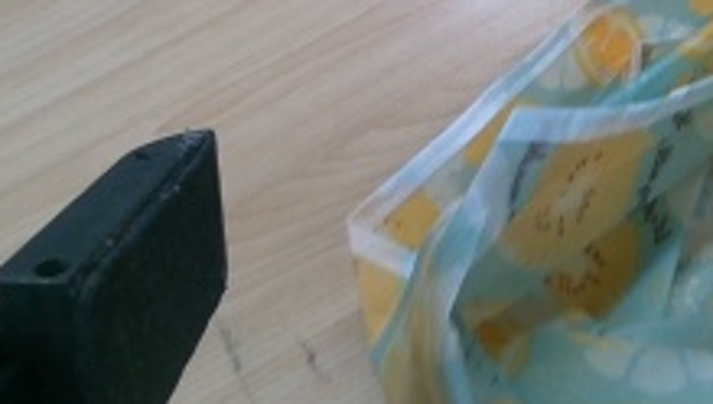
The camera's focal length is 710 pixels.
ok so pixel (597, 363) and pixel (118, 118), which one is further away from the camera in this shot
pixel (118, 118)
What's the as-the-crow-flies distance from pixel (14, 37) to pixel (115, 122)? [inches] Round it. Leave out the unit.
3
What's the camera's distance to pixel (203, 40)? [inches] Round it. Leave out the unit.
12
